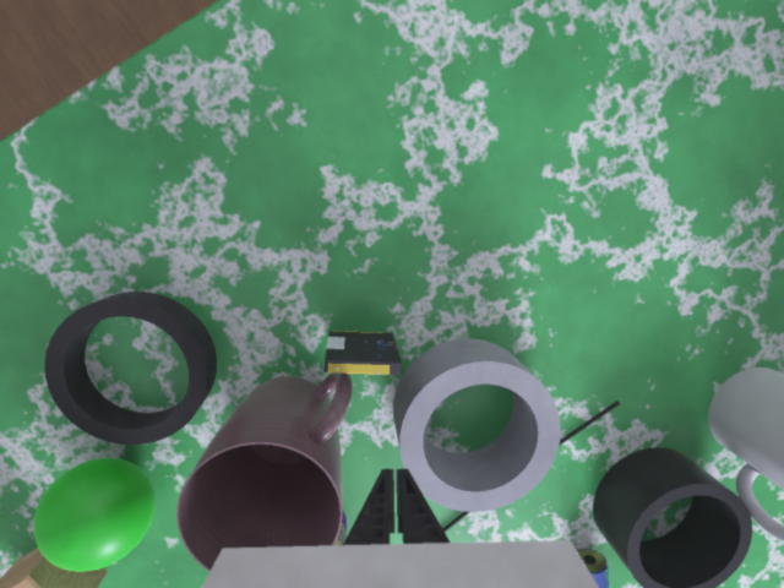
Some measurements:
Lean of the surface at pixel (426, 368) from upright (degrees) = 0
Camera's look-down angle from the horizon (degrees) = 77
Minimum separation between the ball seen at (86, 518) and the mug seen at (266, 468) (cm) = 6
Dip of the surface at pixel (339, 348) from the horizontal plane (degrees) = 90
